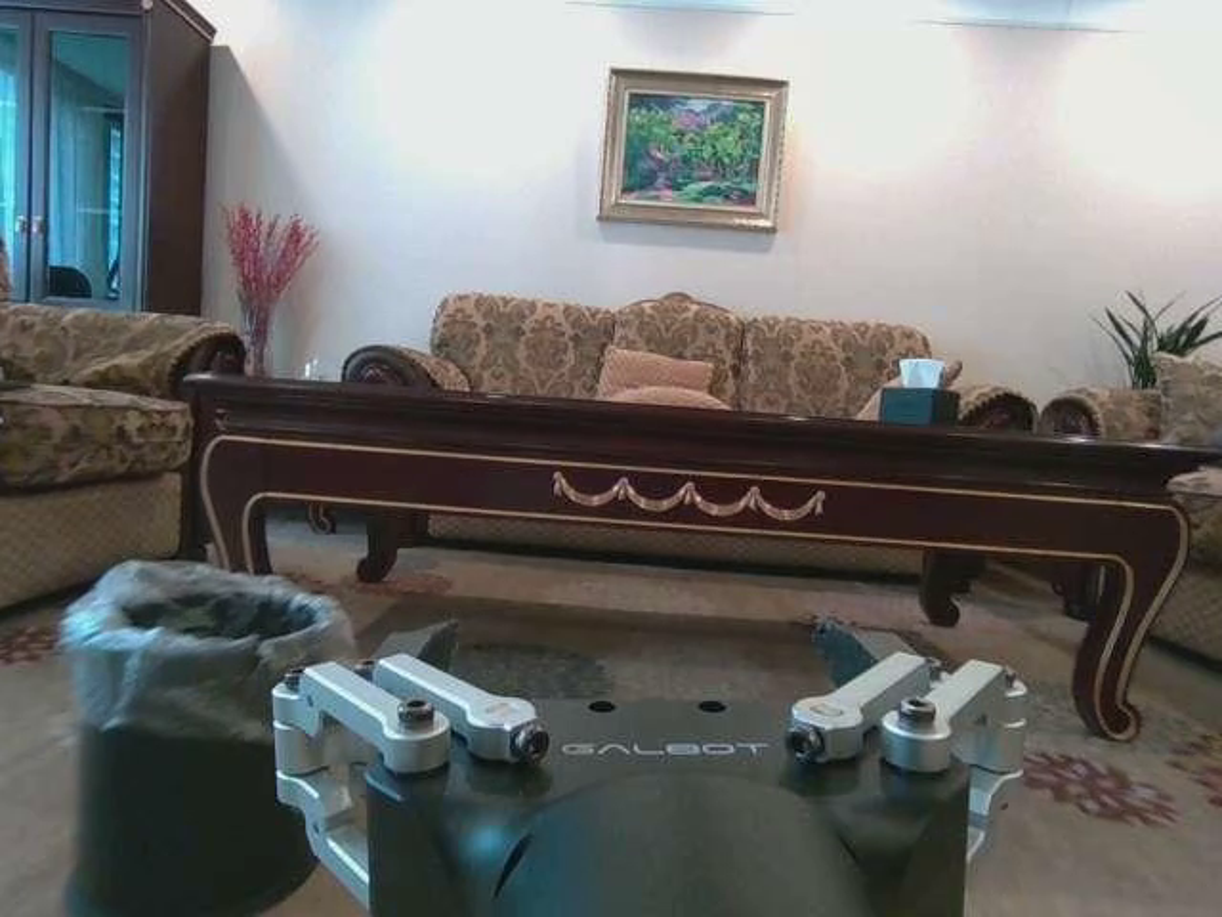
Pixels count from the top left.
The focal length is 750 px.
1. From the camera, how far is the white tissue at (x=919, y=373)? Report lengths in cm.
161.7 centimeters
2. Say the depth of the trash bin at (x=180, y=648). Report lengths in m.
0.641 meters
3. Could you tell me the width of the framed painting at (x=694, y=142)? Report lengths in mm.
779 millimeters
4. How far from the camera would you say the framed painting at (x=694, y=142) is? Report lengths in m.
3.315 meters
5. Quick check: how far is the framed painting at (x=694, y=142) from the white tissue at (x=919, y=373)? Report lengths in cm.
211.7 centimeters
